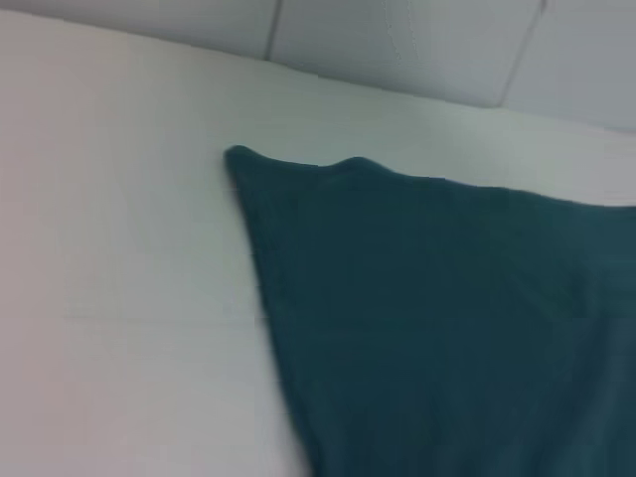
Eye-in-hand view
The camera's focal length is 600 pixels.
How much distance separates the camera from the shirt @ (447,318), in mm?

455

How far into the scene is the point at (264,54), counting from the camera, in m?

0.884

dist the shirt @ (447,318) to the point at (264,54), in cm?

56.9

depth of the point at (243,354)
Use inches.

14.4

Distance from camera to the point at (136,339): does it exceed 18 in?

No

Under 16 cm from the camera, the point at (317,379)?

No

